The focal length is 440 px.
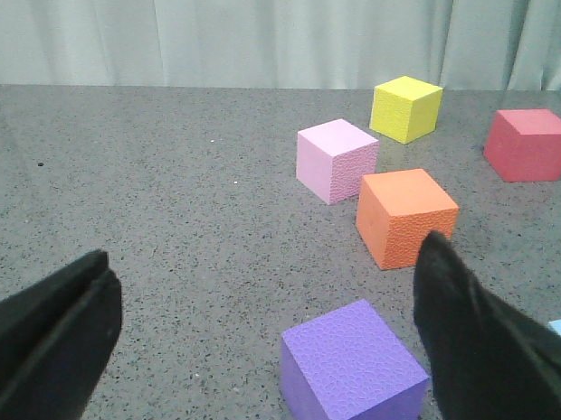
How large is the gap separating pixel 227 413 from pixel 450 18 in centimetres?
61.7

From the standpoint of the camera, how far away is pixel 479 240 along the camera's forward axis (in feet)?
1.370

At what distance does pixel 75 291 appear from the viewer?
0.082 m

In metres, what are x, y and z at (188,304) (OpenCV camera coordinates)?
(-0.073, 0.075, 0.356)

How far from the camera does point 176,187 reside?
0.486m

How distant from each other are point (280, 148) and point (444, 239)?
18.31 inches

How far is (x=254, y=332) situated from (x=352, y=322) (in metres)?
0.093

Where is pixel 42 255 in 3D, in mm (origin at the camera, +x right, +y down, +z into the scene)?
(-212, 40, 402)

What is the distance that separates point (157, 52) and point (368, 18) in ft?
1.077

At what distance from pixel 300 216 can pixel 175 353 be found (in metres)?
0.183

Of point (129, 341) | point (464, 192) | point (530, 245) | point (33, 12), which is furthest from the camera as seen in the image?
point (33, 12)

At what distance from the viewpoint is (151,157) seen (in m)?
0.539

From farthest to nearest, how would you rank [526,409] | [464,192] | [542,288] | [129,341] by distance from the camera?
1. [464,192]
2. [542,288]
3. [129,341]
4. [526,409]

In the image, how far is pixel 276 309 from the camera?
352mm

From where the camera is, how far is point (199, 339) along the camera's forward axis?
0.330 meters

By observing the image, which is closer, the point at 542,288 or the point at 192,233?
the point at 542,288

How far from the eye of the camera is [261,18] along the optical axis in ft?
2.154

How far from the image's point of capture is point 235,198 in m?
0.471

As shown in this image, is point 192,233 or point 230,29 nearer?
point 192,233

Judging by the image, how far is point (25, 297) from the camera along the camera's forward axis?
7.4 cm

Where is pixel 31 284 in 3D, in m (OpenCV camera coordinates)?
(-0.207, 0.061, 0.374)

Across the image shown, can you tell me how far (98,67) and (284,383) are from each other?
617mm

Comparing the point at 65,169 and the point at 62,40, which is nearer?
the point at 65,169
